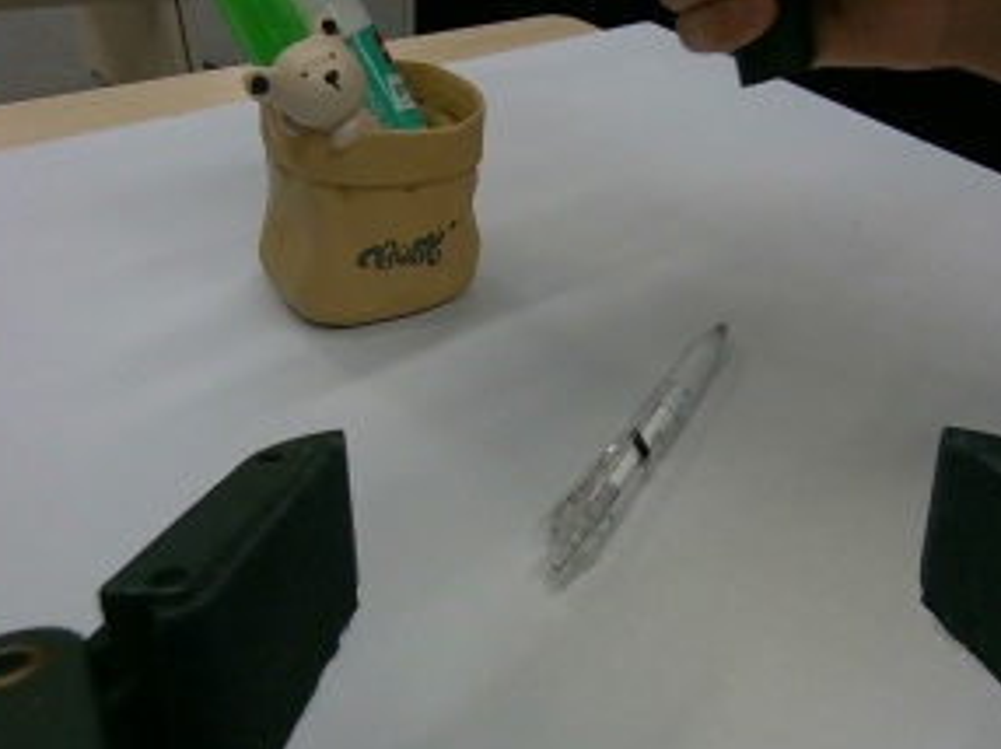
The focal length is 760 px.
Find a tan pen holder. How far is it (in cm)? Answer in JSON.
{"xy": [365, 225], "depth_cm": 26.2}
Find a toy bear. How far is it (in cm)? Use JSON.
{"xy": [309, 85], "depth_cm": 22.4}
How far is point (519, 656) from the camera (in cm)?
20.2
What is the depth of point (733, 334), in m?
0.327
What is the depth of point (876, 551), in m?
0.249
